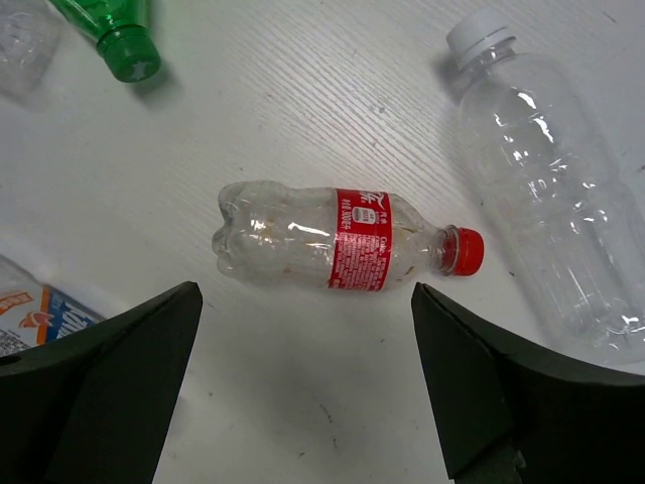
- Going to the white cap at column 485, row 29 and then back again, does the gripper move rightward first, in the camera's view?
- yes
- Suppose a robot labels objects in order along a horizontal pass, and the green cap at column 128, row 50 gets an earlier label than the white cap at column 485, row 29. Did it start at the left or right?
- left
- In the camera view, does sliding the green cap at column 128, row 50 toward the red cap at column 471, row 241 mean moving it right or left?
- right
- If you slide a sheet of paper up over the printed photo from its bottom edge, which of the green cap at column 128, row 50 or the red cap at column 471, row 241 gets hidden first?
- the red cap
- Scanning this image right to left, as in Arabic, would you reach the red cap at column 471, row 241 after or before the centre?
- before
